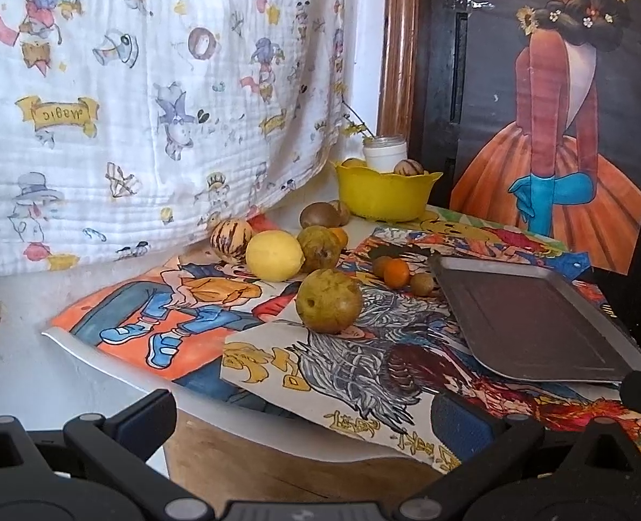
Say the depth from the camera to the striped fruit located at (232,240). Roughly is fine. approx. 43 centimetres
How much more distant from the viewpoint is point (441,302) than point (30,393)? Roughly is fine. approx. 15 centimetres
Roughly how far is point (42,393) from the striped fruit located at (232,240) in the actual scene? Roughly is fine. approx. 25 centimetres
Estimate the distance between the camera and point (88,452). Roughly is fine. approx. 7 centimetres
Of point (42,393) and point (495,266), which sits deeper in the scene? point (495,266)
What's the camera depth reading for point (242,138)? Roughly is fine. approx. 44 centimetres
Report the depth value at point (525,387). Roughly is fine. approx. 27 centimetres
